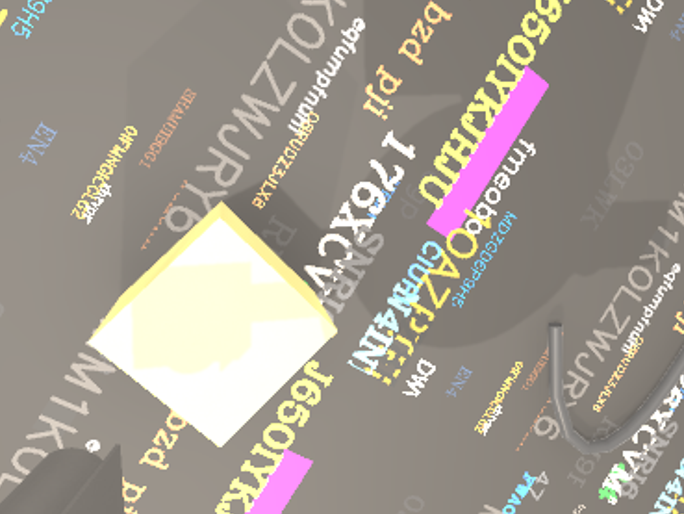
For the hand to aim right at the block @ <215, 325>, up or down according to its camera?

up

Sideways distance, fingertips to the block @ <215, 325>? Round it.

left: 5cm

From the tips of the fingers, how far is it to the surface at <158, 145>? Round it.

13cm

how far the surface at <139, 49> from gripper fingers
Round it.

15cm

Give the along-axis distance from the fingertip plane to the block @ <215, 325>. Round it.

5cm

